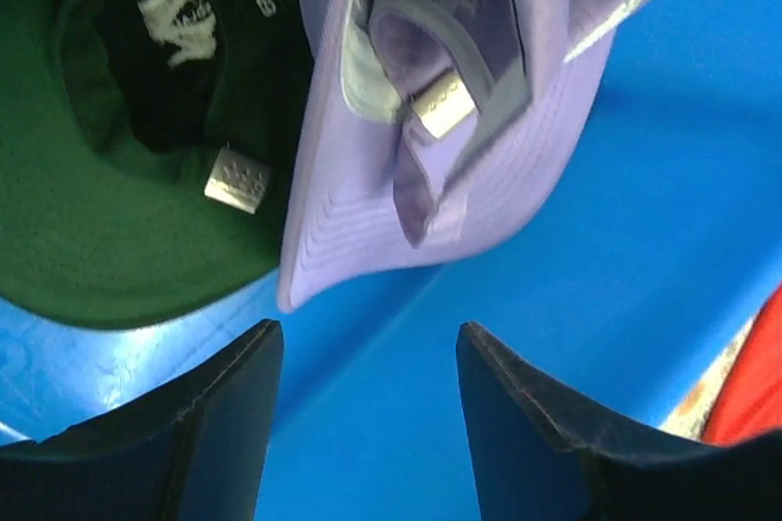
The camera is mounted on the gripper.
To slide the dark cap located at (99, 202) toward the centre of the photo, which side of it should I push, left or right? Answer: left
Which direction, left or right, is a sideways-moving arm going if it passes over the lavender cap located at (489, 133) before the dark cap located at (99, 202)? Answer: left
